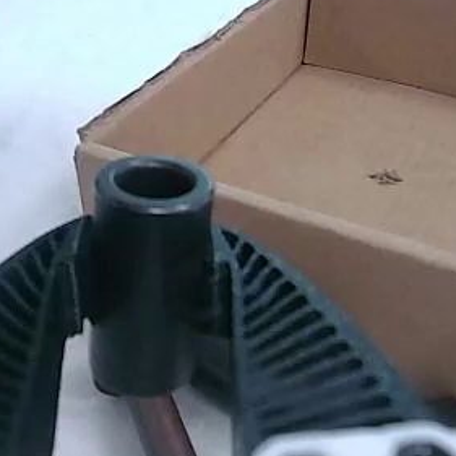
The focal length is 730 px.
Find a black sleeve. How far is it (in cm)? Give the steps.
Position in the image: (151, 266)
Endpoints: (145, 156), (145, 396)
Span in the image = 396 − 156 = 240 px
True span ≈ 4.2 cm
Distance from the camera = focal length × true span / span in the image = 730 × 4.2 / 240 = 12.8 cm
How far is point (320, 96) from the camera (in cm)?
27.6
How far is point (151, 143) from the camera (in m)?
0.21
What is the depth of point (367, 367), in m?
0.09
